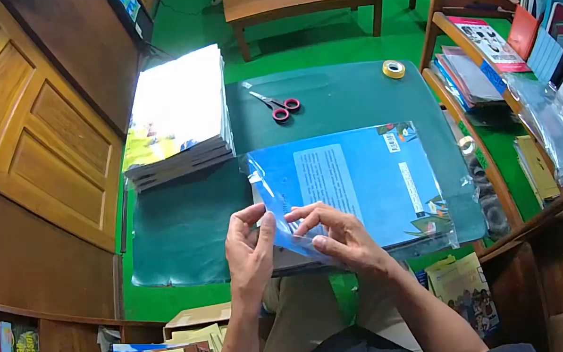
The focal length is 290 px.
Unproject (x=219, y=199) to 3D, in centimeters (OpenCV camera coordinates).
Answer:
(-10.5, 3.8, 48.0)

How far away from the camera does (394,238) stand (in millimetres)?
385

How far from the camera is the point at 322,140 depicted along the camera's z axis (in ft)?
1.595

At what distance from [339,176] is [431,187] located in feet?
0.495

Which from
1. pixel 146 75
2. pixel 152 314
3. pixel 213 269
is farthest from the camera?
pixel 152 314

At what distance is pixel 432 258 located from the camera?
3.464 ft

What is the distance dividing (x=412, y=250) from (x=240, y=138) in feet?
1.151

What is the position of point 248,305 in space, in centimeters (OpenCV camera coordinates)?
(-3.7, 15.1, 31.2)

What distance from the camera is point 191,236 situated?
455mm

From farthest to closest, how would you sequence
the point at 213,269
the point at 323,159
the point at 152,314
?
the point at 152,314, the point at 323,159, the point at 213,269

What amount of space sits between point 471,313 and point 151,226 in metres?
0.976

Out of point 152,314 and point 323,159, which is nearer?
point 323,159

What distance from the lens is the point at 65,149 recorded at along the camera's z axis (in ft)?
3.372

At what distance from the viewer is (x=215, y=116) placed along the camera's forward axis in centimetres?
48.5

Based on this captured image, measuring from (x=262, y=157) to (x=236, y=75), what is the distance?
117.1 cm

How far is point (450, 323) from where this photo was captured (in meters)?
0.296

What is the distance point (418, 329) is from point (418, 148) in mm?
287

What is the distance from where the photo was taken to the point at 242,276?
12.51 inches

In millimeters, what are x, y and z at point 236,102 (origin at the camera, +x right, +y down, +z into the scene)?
(-90, -152, 575)

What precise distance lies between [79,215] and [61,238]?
0.164 meters

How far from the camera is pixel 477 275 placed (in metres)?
0.786

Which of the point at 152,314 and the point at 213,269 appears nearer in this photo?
the point at 213,269
